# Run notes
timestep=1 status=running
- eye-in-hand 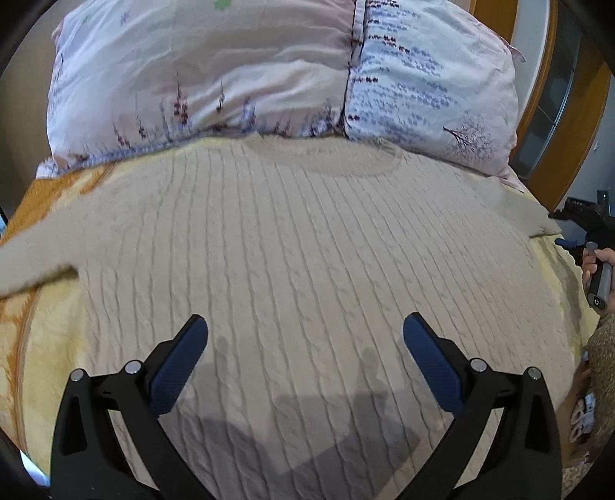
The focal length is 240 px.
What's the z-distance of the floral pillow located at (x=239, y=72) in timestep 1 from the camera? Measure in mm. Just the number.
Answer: 235
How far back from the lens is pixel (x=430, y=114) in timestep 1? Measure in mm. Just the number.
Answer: 283
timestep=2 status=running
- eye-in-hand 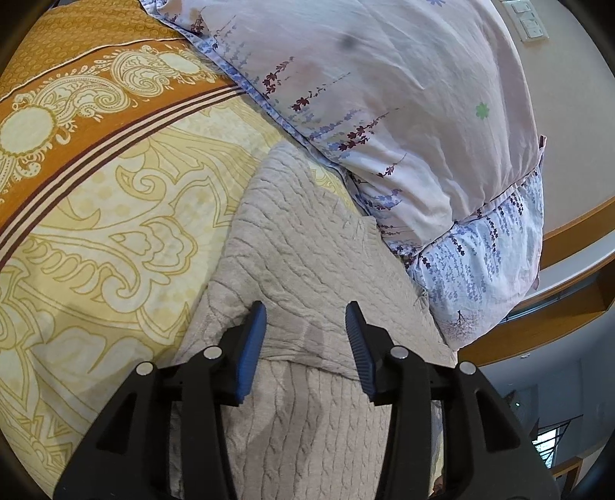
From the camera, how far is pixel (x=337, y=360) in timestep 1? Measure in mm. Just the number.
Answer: 127
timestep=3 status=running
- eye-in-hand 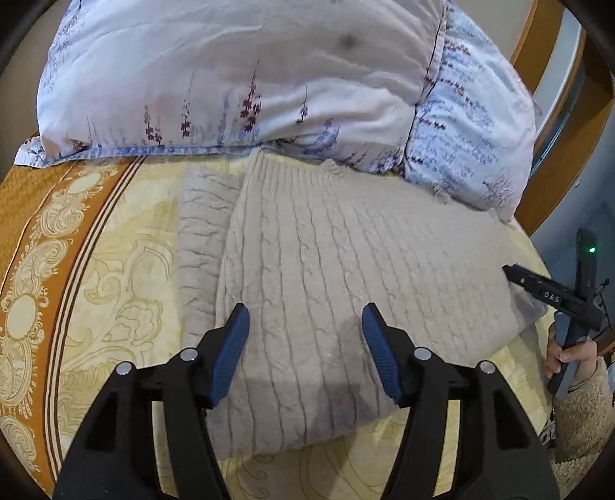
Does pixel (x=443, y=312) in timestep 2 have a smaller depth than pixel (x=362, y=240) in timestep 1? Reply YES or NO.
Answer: NO
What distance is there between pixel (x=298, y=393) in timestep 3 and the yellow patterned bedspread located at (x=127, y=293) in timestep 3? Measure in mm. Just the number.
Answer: 120
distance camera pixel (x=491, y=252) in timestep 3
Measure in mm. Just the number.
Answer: 257
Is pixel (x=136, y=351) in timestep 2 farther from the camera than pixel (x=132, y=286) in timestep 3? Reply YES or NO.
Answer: NO
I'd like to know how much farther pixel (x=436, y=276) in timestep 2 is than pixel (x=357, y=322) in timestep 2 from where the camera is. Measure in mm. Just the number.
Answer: 252
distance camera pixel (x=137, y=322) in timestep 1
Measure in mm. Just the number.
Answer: 118
